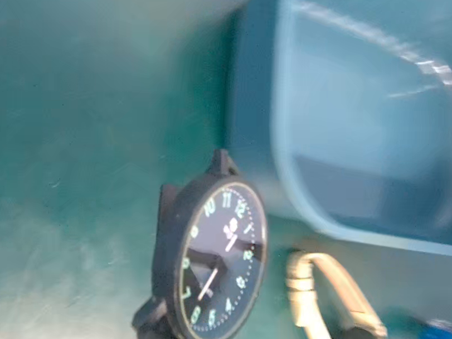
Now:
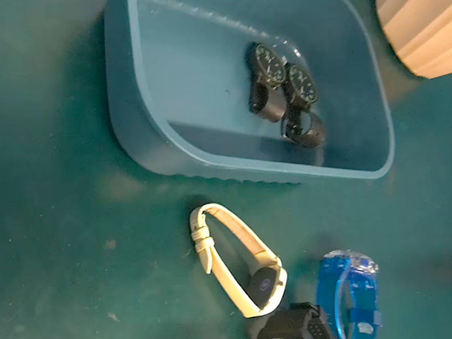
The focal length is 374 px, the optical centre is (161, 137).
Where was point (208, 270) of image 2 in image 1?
[299, 322]
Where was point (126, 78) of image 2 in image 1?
[259, 122]
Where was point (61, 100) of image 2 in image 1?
[178, 117]
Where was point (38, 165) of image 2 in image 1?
[147, 187]
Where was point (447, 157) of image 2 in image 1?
out of view
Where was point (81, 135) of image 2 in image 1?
[193, 159]
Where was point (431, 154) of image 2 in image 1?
out of view
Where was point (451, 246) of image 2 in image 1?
out of view
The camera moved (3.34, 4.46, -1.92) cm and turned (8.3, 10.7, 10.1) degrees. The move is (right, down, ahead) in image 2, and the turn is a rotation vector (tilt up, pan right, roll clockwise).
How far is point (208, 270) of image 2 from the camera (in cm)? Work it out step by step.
Match in image 1: (299, 322)
Lens distortion: small, but non-square pixels can throw off triangulation
Depth by eye ≈ 24.5 cm
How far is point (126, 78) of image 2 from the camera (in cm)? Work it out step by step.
Match in image 1: (259, 122)
Lens distortion: small
Corrected for the turn = (259, 122) rotated by (-8.3, -10.7, -10.1) degrees = (188, 165)
Parallax in y = 165 - 78 = 87 px
Pixels from centre = 165 - 137 = 28 px
Depth = (focal length * move down - pixels from centre * move ahead) / parallax = (374 * 4.46 - 28 * (-1.92)) / 87 = (1668.04 - (-53.76)) / 87 = 1721.8 / 87 = 19.8 cm
